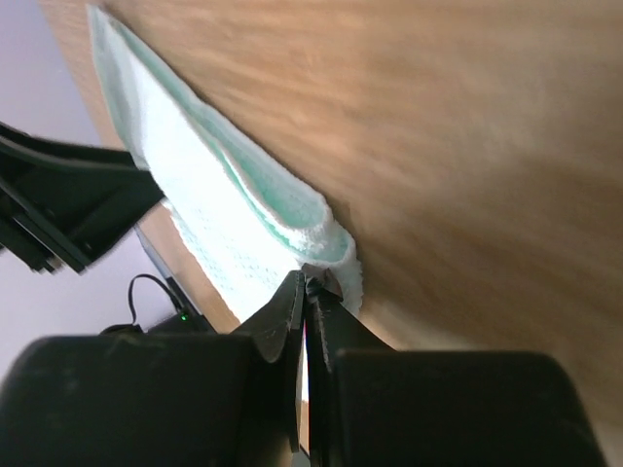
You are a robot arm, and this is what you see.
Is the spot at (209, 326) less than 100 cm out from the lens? Yep.
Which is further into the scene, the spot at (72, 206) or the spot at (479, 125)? Farther: the spot at (72, 206)
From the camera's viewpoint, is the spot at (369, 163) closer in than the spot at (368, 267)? Yep.
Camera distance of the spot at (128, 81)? 23 cm or so.
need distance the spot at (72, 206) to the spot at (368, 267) That's roughly 19 cm.
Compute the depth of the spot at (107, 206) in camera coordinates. Its depth is about 24 cm.
